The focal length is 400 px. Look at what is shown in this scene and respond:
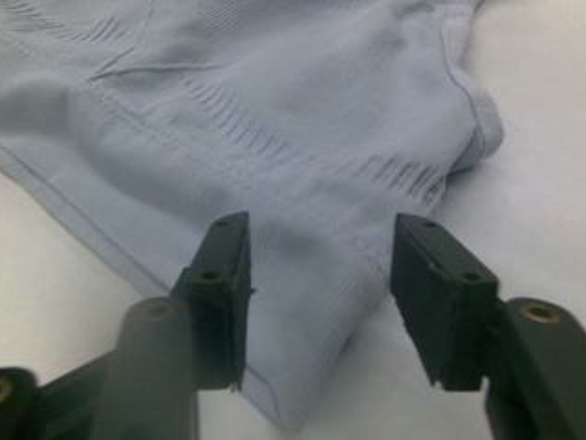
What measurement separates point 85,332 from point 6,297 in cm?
4.0

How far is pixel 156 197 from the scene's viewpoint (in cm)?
15.7

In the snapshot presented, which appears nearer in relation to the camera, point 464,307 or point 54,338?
point 464,307

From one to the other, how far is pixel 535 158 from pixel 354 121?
0.081 metres

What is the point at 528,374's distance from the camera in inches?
2.23

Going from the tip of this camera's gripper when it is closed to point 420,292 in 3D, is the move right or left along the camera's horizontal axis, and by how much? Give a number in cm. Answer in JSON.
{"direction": "right", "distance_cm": 1.9}

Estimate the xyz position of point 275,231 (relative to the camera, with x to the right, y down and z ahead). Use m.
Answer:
(-0.006, 0.004, 0.128)

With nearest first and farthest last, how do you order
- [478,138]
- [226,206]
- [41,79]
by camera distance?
[226,206], [478,138], [41,79]

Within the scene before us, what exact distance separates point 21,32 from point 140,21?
67mm

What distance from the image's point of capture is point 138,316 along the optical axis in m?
0.067

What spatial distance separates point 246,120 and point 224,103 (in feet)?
0.050

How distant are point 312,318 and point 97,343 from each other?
0.266 ft

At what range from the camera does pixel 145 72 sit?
0.616ft

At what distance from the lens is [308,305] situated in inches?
4.48

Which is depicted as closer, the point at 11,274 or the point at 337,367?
the point at 337,367

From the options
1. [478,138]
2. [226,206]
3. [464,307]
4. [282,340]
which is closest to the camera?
[464,307]

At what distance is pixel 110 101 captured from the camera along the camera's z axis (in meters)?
0.174

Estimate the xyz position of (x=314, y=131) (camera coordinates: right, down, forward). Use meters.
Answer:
(0.009, -0.038, 0.169)

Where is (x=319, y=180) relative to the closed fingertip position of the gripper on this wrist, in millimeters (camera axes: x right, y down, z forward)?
(2, -22, 25)

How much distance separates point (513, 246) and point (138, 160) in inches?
5.90

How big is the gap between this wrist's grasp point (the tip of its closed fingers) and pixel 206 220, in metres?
0.051

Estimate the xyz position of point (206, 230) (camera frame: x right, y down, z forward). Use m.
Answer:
(-0.032, 0.004, 0.144)

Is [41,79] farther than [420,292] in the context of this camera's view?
Yes

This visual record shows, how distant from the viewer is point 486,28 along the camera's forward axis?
23.3 cm

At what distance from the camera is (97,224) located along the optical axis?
16.1cm

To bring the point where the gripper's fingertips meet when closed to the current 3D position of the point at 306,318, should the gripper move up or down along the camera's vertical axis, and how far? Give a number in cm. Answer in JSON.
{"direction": "down", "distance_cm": 1.9}

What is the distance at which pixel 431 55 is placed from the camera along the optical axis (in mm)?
196
